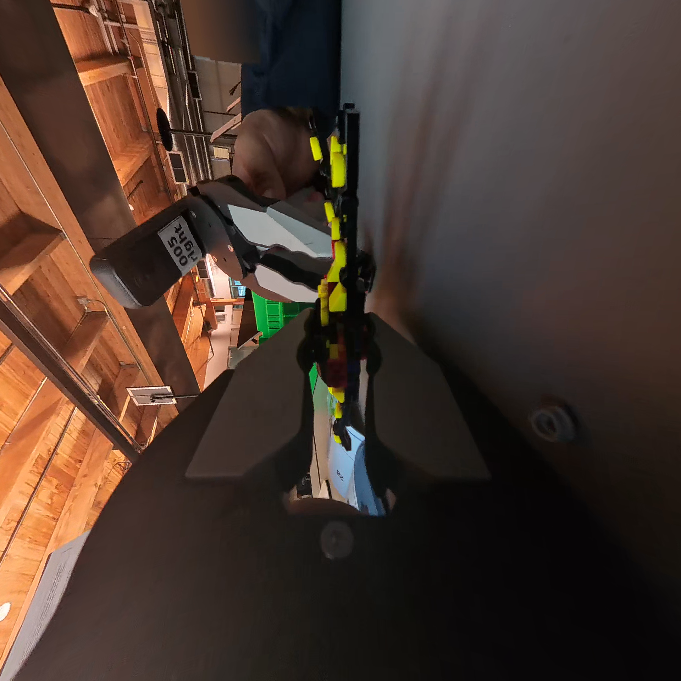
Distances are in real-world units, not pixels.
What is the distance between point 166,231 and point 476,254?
0.23 metres

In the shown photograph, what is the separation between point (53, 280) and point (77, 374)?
51.71 inches

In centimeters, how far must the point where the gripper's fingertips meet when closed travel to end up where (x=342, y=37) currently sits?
22.2

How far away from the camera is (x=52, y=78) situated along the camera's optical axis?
8.428ft

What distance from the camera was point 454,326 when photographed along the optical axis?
0.10 m

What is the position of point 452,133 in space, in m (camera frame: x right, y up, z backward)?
(0.037, 0.068, -0.095)

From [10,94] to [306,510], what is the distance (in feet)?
14.57

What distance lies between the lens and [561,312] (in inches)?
2.43

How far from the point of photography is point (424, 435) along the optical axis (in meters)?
0.07

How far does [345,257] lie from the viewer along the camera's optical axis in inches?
4.33

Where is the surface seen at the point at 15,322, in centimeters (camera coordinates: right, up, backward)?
(-291.8, 16.4, -256.8)

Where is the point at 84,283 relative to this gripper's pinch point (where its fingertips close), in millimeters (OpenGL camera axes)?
(-3464, 760, -3715)

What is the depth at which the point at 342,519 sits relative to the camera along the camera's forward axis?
0.173ft

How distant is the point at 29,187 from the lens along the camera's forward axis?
3046 millimetres

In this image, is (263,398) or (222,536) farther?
(263,398)

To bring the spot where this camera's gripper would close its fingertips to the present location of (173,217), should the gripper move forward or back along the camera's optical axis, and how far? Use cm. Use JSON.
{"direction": "forward", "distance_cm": 7.4}

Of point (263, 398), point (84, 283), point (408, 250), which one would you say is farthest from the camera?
point (84, 283)

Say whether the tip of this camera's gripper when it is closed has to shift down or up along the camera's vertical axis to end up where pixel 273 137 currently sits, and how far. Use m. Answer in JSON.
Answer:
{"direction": "up", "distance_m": 0.148}

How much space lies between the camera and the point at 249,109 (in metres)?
0.24

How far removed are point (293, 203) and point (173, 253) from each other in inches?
4.25

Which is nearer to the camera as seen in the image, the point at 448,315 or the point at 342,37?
the point at 448,315

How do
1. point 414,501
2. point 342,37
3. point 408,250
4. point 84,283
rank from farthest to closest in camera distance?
point 84,283, point 342,37, point 408,250, point 414,501

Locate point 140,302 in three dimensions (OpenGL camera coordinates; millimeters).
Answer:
(-145, 27, -207)

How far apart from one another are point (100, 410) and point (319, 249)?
477.0cm

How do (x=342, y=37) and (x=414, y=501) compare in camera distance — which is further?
(x=342, y=37)

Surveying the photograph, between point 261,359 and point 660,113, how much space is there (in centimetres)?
10.3

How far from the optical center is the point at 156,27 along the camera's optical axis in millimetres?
4814
